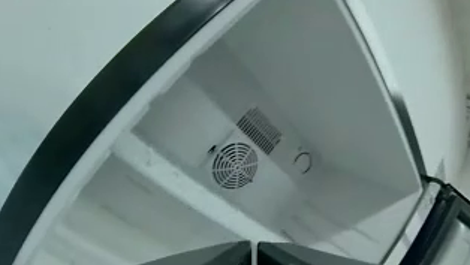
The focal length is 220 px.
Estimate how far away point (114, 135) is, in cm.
10.9
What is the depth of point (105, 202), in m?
0.278
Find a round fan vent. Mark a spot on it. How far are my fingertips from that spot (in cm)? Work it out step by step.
Where the fingertips would meet: at (277, 228), depth ≈ 11.0 cm
Round fan vent: at (231, 165), depth ≈ 35.9 cm
Forward = object depth − fingertip depth = 35.9 − 11.0 = 24.9 cm
Right of the fingertips ≈ -5.8 cm
Down from the fingertips ≈ 1.2 cm
Straight-line distance = √(forward² + right² + down²) = √(24.9² + (-5.8)² + 1.2²) = 25.6 cm
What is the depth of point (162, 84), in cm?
11.8
